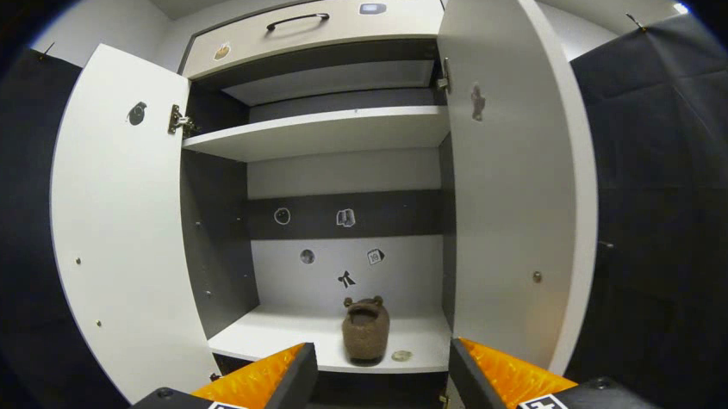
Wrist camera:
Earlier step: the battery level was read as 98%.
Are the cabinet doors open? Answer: Yes, both are open.
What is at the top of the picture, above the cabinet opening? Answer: It is a light-coloured drawer front with a dark handle and stickers on it.
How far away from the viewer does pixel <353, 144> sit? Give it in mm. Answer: 584
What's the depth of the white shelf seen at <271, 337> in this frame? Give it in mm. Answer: 497
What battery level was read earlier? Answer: 98%
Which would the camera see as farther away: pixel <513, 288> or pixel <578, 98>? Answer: pixel <513, 288>
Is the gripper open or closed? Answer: The gripper is open, with its orange fingers apart.
